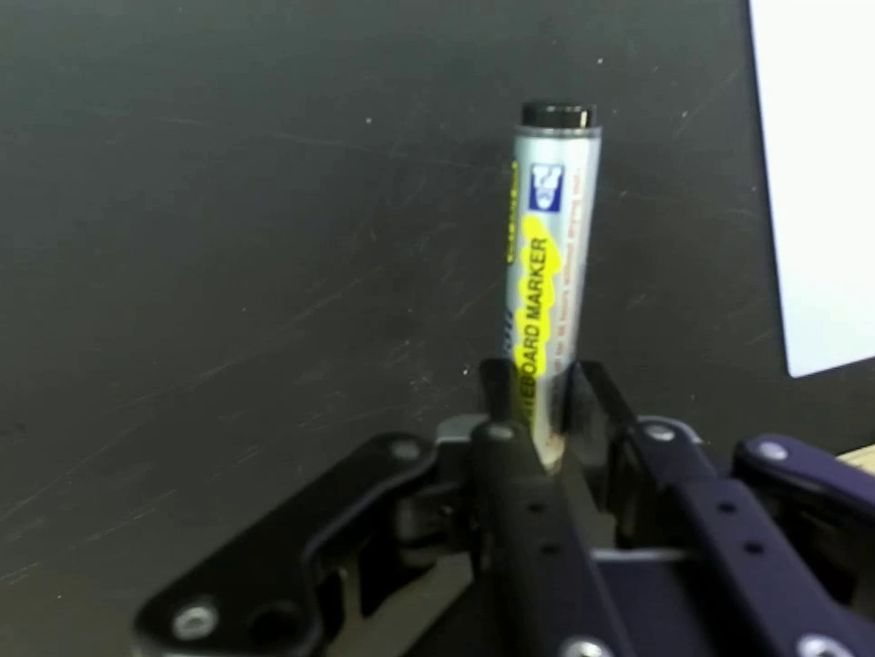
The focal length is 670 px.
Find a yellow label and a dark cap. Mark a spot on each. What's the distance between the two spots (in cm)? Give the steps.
Yellow label: at (537, 254), depth ≈ 15.2 cm
Dark cap: at (545, 115), depth ≈ 14.0 cm
Difference across the image ≈ 2.8 cm
Depth difference = 15.2 − 14.0 = 1.2 cm
Straight-line distance = √(difference across the image² + depth difference²) = √(2.8² + 1.2²) = 3.0 cm
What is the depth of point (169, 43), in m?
0.18
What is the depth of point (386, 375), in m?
0.23
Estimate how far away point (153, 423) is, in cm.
23.8
